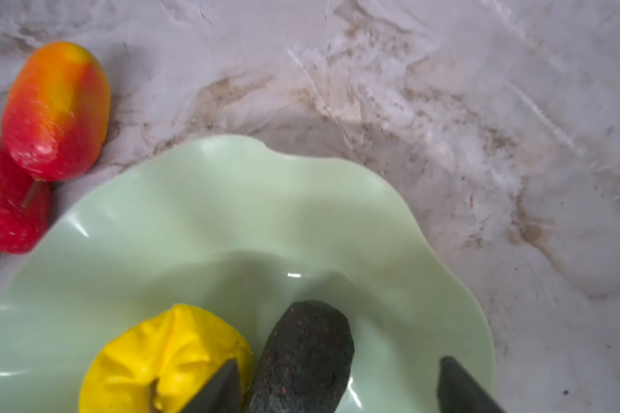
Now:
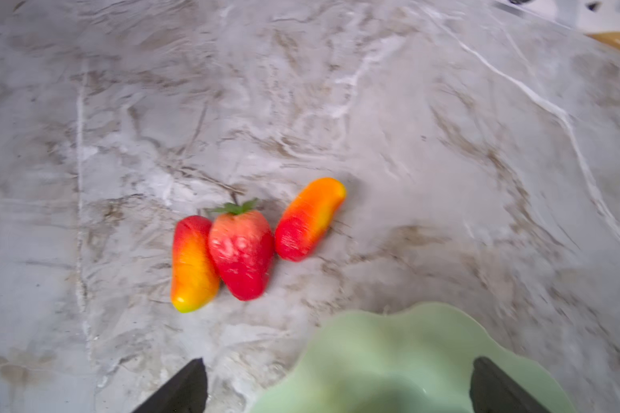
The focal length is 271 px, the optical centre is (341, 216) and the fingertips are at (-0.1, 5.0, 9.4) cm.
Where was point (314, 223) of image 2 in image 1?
[46, 111]
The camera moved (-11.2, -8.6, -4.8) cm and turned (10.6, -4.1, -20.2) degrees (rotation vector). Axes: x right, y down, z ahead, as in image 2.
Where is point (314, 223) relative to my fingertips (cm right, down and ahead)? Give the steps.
Match in image 1: (46, 111)
Lens distortion: small
Corrected for the turn = (46, 111) rotated by (-10.6, 4.1, 20.2) degrees = (143, 92)
Disparity in x = 143 - 314 = -171 px
Pixels from centre = 143 - 341 = -198 px
Depth = (focal length · move right - pixels from centre · move ahead) / disparity = (271 · (-11.2) - (-198) · (-4.8)) / (-171) = (-3035.2 - 950.4) / (-171) = -3985.6 / (-171) = 23.3 cm
Right of the camera = (x - centre x) · depth / focal length = (314 - 341) · 23.3 / 271 = -2.3 cm
Down from the camera = (y - centre y) · depth / focal length = (223 - 216) · 23.3 / 271 = 0.6 cm
Offset = (right, down, depth) - fingertips = (-2.3, 0.6, 23.3) - (-0.1, 5.0, 9.4) = (-2.2, -4.4, 13.9) cm
Would the fingertips close on that exact spot? no
